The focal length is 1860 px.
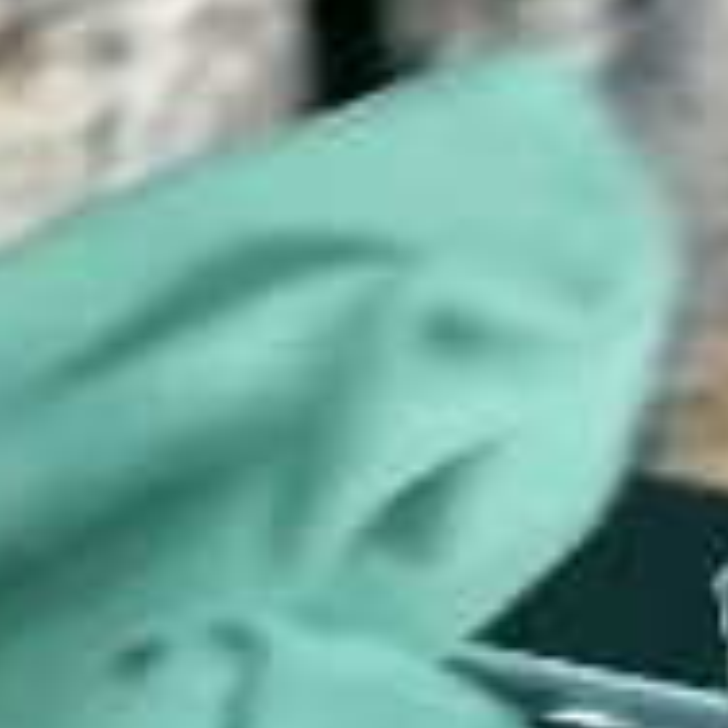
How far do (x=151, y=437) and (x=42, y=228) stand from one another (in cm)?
3.9

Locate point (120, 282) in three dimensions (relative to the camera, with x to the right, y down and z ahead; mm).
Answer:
(-40, -13, 304)

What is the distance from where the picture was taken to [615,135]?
311 mm

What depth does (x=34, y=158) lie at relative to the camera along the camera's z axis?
1.010 feet

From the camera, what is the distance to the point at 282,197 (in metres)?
0.30

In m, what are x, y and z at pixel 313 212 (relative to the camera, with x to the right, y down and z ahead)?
(-0.008, -0.024, 0.300)

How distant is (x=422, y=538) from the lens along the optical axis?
12.46 inches

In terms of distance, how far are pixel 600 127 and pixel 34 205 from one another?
0.311 ft

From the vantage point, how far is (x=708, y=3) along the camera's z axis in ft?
1.00

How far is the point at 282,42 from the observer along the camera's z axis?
0.30 m

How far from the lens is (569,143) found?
30.6 cm

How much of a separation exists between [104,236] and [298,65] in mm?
42

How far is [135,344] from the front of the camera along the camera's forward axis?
304 mm

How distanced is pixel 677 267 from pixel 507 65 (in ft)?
0.16

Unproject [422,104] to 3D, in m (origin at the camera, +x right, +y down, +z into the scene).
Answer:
(0.009, -0.042, 0.299)

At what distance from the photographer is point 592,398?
317 mm

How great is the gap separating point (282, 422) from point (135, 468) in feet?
0.08

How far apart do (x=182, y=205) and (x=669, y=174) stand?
3.28 inches
